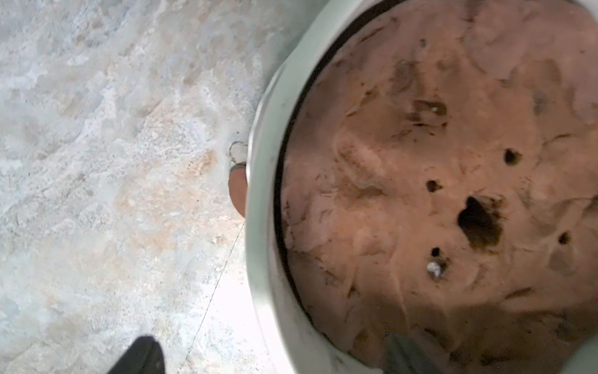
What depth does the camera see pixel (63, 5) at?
Approximately 24.9 centimetres.

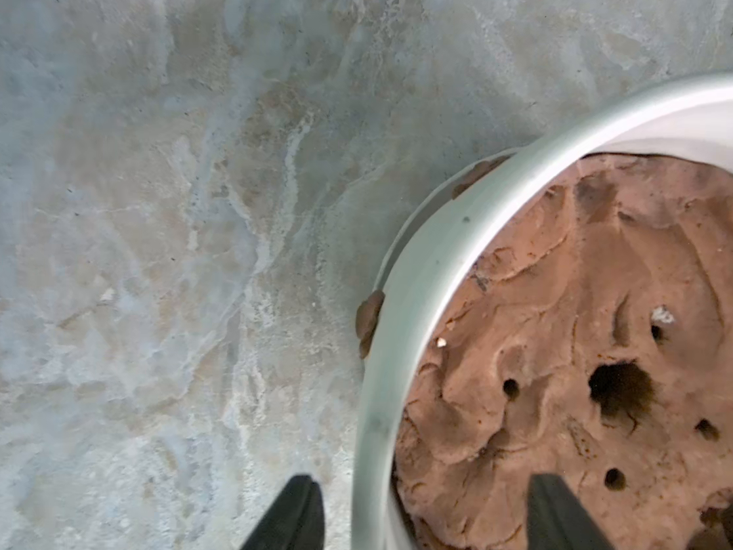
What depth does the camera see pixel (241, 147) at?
Approximately 25.9 centimetres.

